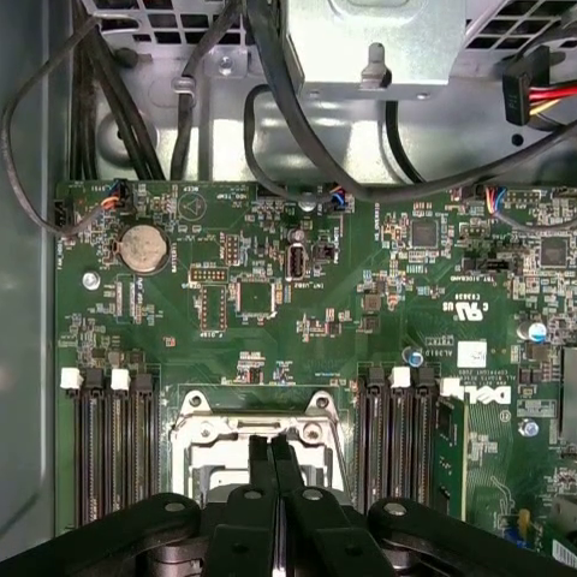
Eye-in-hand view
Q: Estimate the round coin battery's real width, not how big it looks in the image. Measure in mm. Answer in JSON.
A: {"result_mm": 23}
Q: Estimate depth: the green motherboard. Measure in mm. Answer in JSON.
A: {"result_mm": 214}
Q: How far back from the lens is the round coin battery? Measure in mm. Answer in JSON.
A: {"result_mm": 207}
